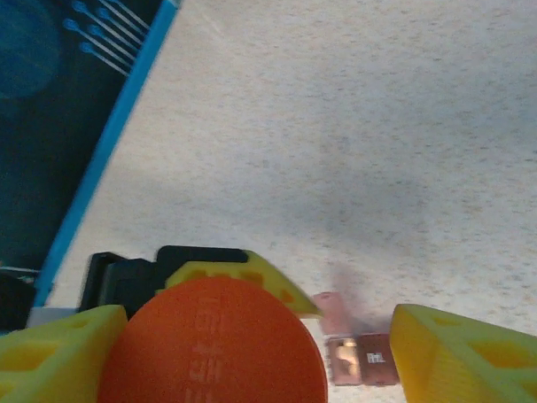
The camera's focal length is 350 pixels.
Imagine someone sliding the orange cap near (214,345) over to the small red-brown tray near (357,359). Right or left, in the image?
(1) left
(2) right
2
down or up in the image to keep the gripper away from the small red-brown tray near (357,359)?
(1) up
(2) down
1
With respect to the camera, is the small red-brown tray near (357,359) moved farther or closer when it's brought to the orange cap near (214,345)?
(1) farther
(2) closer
2
